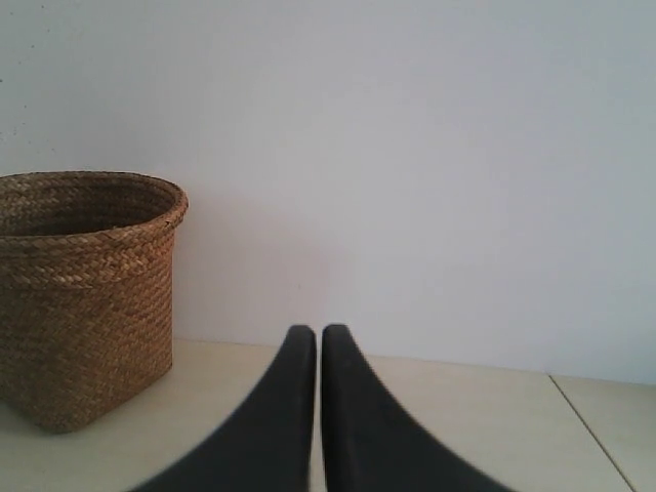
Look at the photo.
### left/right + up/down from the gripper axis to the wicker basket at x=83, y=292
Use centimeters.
Shift 23.0 centimeters left and 16.2 centimeters down.

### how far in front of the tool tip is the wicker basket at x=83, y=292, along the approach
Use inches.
About 13.3 inches, forward only.

